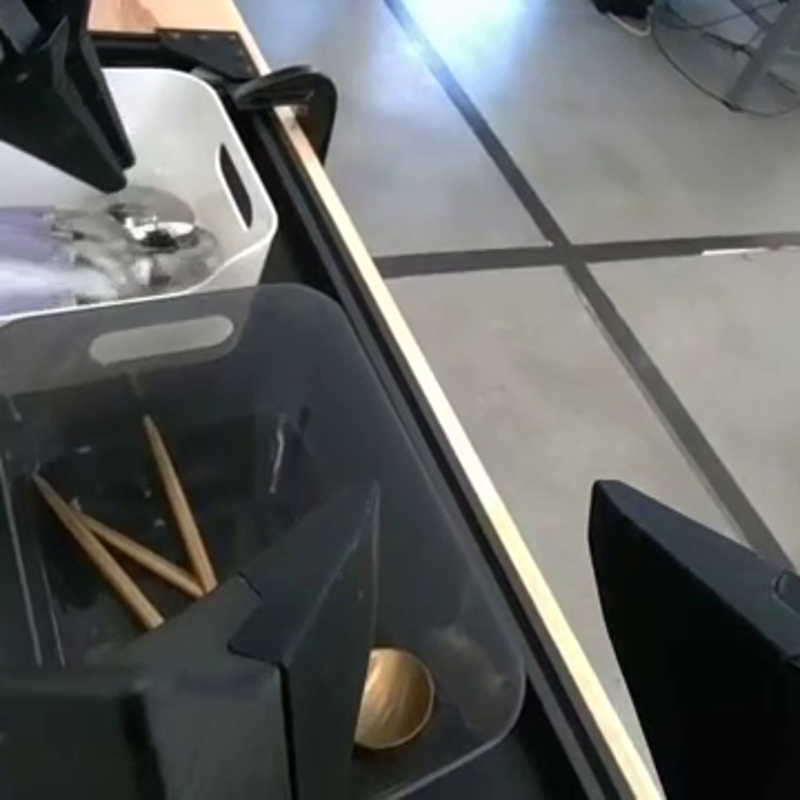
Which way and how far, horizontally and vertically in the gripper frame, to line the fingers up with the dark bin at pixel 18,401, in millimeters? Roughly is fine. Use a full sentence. The sideways and vertical offset from the gripper's axis to the dark bin at pixel 18,401 is 172 millimeters to the left and 43 millimeters down.
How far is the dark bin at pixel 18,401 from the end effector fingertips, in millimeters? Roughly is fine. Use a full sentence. The dark bin at pixel 18,401 sits 240 millimeters from the gripper's fingertips.
